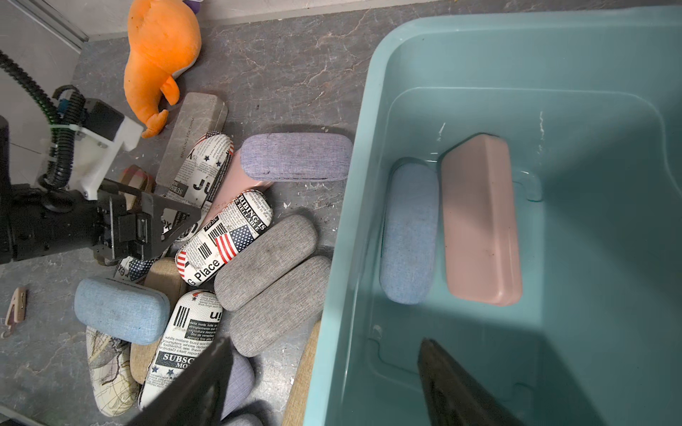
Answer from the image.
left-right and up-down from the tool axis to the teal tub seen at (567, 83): Right 7.2 inches / up 3.5 inches
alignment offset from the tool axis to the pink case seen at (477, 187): Right 5.9 inches / up 0.1 inches
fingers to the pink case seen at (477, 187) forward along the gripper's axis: 6.5 inches
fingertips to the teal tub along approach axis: 5.8 inches
